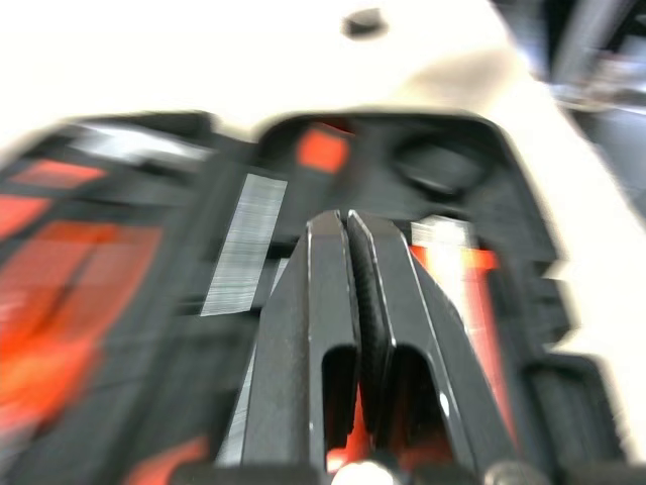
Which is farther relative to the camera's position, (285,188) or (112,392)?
(285,188)

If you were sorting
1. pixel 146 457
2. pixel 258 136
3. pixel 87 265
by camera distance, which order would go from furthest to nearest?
pixel 258 136 > pixel 87 265 > pixel 146 457

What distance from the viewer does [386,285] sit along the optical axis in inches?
2.55

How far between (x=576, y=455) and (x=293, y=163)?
0.17 m

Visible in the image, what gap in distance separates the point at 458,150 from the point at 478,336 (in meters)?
0.12

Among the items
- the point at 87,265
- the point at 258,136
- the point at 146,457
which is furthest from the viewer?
the point at 258,136

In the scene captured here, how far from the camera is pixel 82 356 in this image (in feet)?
0.49

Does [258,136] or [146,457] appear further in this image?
[258,136]

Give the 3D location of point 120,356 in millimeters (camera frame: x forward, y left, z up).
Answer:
(148, 77, -43)

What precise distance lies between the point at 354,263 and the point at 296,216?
0.12 metres

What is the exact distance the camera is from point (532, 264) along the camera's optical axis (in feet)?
0.57

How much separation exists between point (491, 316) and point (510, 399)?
0.03m

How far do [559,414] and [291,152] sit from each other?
0.17 m

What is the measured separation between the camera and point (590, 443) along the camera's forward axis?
0.413 feet

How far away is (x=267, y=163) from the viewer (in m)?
0.22

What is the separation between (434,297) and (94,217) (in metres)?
0.19

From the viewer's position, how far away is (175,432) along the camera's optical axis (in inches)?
4.97

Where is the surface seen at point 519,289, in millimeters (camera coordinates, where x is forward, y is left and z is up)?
(164, -81, -20)

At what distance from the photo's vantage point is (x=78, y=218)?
201mm

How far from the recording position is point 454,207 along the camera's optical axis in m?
0.19

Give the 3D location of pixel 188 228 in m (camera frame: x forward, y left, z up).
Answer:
(0.194, 0.067, 0.006)

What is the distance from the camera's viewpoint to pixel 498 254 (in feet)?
0.58
